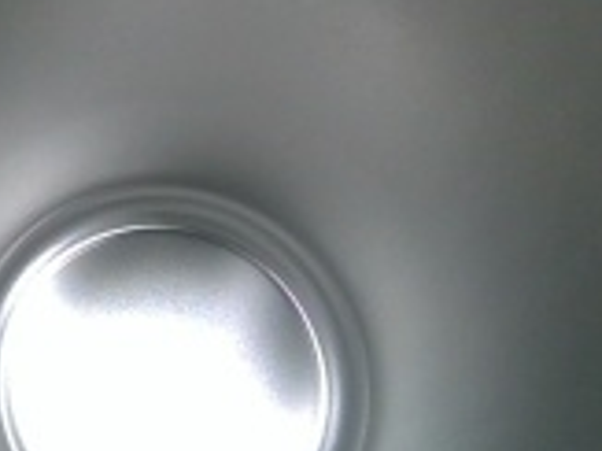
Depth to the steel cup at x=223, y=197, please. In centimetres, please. About 12.1 centimetres
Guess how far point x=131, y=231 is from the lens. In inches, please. About 4.9 inches
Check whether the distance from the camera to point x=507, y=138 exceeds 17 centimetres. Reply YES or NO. NO
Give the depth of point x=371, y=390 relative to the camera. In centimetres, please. About 11.1 centimetres
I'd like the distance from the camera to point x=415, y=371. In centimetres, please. About 10.5 centimetres
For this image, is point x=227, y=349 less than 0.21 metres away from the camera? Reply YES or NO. YES
